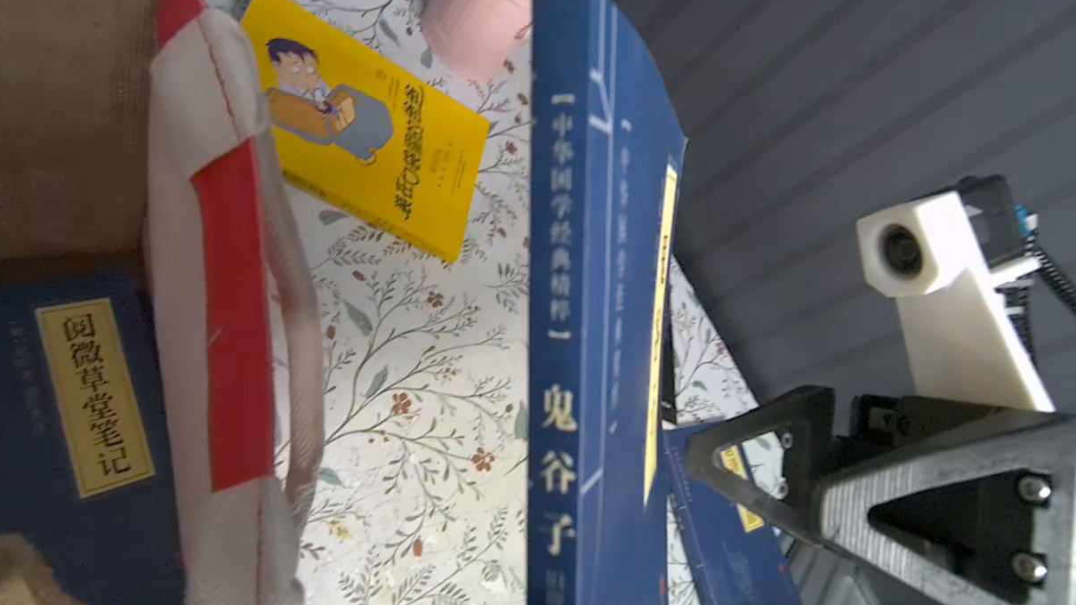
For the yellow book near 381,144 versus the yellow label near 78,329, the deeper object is the yellow book.
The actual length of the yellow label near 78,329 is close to 9.2 cm.
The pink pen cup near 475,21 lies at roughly 55.7 cm from the camera.
